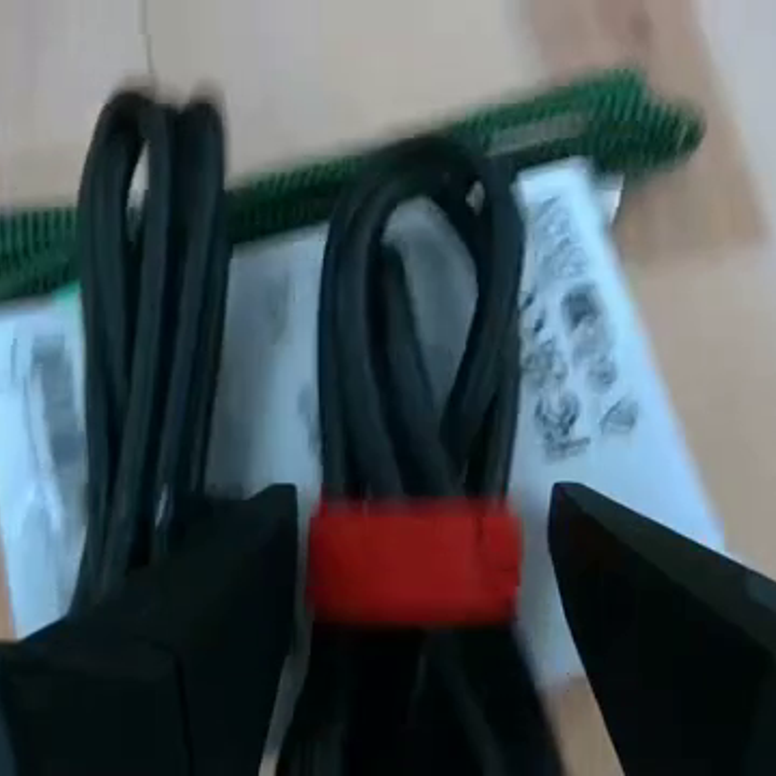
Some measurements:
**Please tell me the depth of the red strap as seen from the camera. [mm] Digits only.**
92

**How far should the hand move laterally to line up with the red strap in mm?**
left: 4

